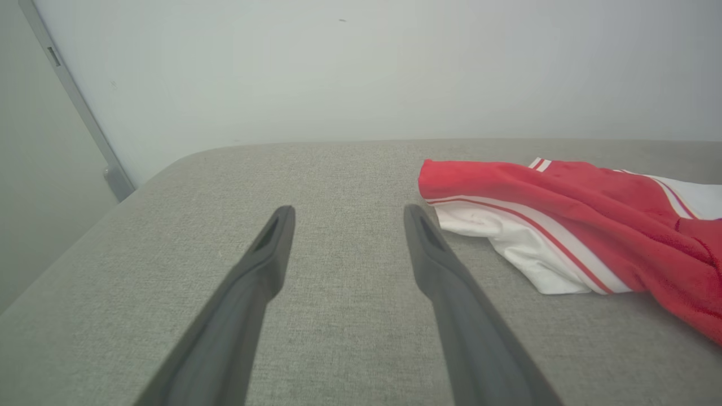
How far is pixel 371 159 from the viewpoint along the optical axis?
378mm

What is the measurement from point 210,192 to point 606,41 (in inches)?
27.33

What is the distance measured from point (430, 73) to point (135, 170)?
0.758m

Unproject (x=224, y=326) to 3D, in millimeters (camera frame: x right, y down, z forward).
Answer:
(-30, 29, 61)

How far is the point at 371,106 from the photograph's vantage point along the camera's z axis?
1.856 feet

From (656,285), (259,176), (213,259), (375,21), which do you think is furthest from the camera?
(375,21)

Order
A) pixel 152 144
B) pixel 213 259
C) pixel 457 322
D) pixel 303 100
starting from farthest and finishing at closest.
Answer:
pixel 152 144 > pixel 303 100 > pixel 213 259 > pixel 457 322

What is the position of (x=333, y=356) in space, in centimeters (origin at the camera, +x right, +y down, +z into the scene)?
(-1.6, 10.0, 17.1)

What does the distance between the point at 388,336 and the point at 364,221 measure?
0.109 m

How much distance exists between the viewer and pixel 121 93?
22.90 inches

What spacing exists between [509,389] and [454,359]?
15 millimetres

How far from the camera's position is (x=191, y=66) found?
54.0 centimetres

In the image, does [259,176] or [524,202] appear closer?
[524,202]

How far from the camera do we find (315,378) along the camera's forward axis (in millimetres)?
162

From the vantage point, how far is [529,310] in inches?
7.26

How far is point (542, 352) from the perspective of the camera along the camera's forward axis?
16.4 centimetres

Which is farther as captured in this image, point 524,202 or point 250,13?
point 250,13

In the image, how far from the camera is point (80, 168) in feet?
1.953

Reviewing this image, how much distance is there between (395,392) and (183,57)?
651 mm

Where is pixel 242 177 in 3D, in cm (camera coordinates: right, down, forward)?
(-14.9, -2.4, 35.2)

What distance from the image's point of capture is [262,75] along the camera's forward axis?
1.781ft

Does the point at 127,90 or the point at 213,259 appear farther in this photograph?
the point at 127,90

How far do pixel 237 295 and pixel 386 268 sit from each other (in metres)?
0.161
